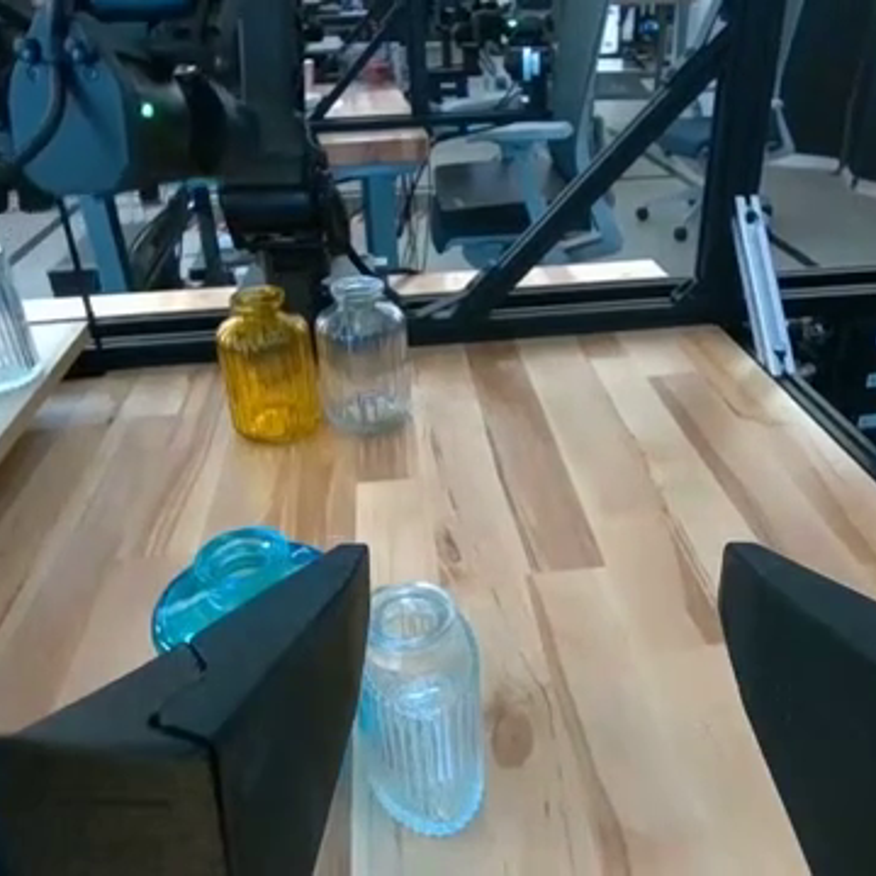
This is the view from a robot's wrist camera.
Question: distance from camera to the amber vase at 266,339 (inches)? A rough figure will do.
Answer: 20 inches

Question: Say whether the arm needs to shift left or right to align with the amber vase at 266,339.
Answer: left

